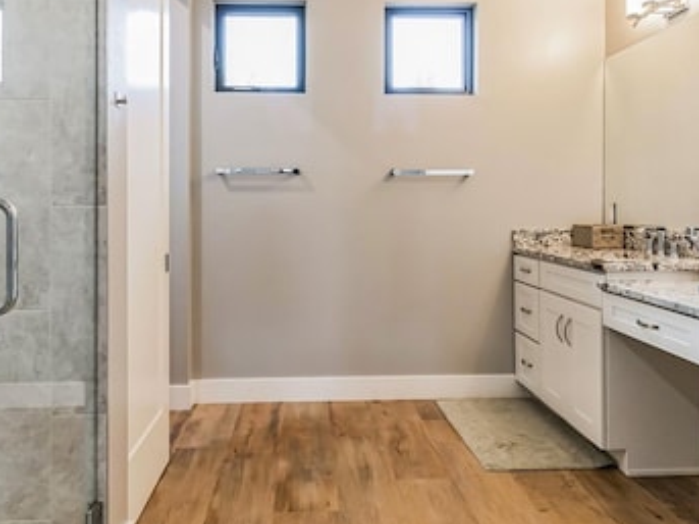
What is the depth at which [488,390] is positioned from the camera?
370 cm

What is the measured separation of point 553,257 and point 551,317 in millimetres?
299

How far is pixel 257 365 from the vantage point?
3590mm

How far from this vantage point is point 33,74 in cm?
158

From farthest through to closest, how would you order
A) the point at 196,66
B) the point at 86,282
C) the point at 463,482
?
the point at 196,66
the point at 463,482
the point at 86,282

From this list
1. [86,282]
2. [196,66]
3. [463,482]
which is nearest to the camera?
[86,282]

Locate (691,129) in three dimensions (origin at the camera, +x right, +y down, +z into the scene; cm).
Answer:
(157, -62, 290)

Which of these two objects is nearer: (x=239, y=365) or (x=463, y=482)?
(x=463, y=482)

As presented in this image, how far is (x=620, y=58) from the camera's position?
3.46 metres

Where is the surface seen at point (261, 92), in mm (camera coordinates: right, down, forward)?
(-497, -961, 3476)

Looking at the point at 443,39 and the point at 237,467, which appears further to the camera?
the point at 443,39

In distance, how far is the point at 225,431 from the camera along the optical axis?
3.17 m

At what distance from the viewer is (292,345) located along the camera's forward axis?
361cm

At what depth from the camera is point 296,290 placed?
11.7ft

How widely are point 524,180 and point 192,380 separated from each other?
2209mm

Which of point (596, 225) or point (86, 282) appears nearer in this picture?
point (86, 282)

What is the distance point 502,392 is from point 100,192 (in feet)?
8.75

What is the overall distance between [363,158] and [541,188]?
1.05 metres

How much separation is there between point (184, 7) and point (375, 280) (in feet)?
6.03

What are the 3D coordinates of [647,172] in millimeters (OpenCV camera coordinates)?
(1542, -473, 3281)

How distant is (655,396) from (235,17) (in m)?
2.88

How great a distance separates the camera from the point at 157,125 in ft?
8.30

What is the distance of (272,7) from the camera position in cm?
352
